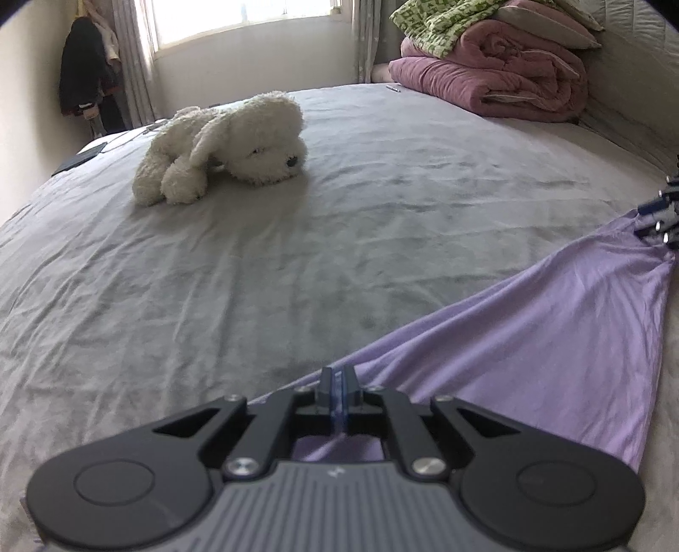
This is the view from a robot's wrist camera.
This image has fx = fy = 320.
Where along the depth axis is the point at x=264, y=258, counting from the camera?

approximately 26.6 cm

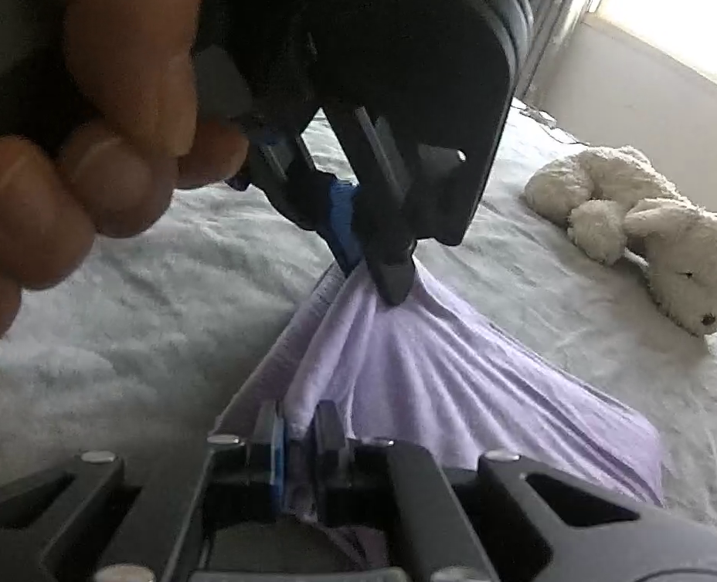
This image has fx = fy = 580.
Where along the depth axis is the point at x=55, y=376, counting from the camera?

approximately 16.3 cm

